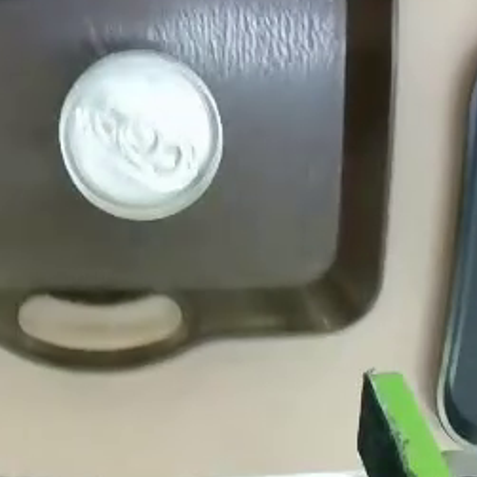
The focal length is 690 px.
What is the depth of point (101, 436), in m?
0.388
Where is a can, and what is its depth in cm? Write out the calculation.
Location: (137, 116)
Edges: (140, 52), (140, 219)
Size in pixels = 219 − 52 = 167 px
True size ≈ 5.4 cm
Depth = focal length × true size ÷ size in pixels = 690 × 5.4 ÷ 167 = 22.3 cm
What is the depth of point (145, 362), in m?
0.333
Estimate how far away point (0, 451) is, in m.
0.393
